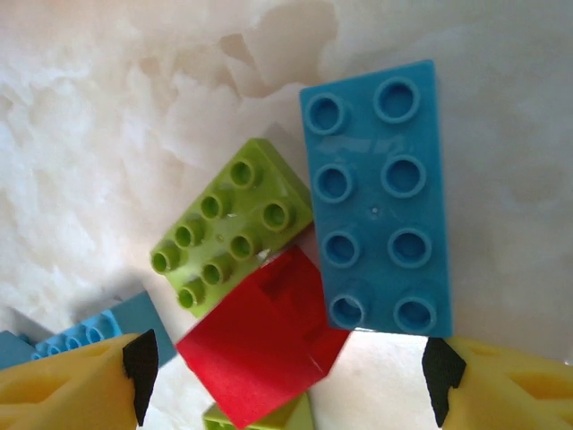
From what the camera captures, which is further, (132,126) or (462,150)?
(132,126)

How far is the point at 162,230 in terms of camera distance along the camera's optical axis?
5.60 inches

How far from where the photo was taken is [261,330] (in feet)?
0.31

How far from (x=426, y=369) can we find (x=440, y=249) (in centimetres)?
3.5

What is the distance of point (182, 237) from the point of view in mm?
123

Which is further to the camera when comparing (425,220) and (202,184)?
(202,184)

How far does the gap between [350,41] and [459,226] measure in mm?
59

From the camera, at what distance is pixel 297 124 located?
0.358 ft

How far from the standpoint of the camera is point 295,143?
111 millimetres

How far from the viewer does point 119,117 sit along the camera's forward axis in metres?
0.14

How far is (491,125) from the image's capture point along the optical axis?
88 mm

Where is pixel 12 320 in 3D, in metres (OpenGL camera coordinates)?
(-0.164, -0.061, -0.208)

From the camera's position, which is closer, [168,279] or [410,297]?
[410,297]

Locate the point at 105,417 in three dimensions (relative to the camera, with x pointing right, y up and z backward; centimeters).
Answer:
(-3.7, -4.0, -7.1)

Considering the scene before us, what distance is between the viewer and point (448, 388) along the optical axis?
8.1 centimetres

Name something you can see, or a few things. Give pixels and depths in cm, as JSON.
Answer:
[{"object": "tilted red lego", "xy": [264, 348], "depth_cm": 9.4}, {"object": "blue lego", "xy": [376, 201], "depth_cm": 8.3}, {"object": "lime lego", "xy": [233, 233], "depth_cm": 11.5}]

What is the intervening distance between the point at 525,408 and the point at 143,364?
81 millimetres

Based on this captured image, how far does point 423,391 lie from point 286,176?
79 millimetres
